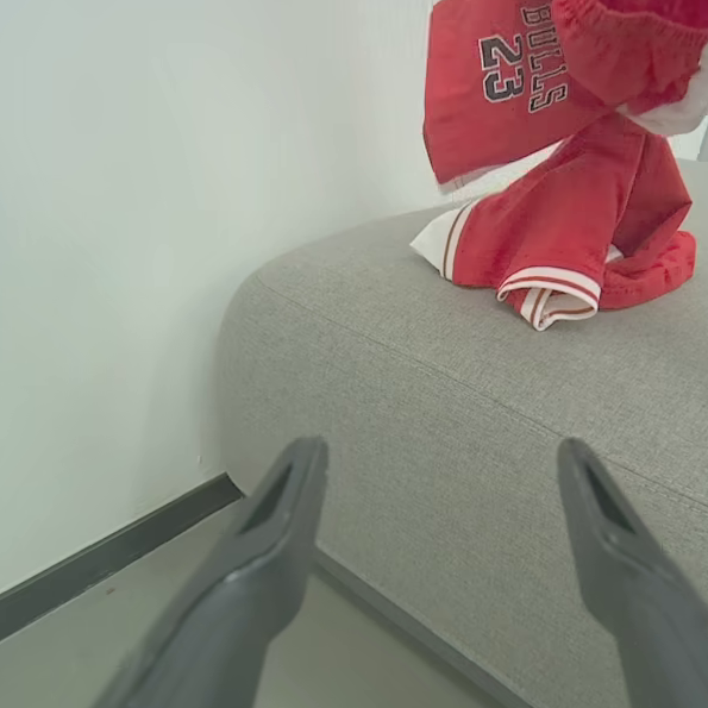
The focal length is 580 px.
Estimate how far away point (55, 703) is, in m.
0.51
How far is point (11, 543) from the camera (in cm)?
52.6
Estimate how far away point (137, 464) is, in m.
0.60
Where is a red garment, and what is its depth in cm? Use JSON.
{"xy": [572, 242], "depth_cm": 40.8}
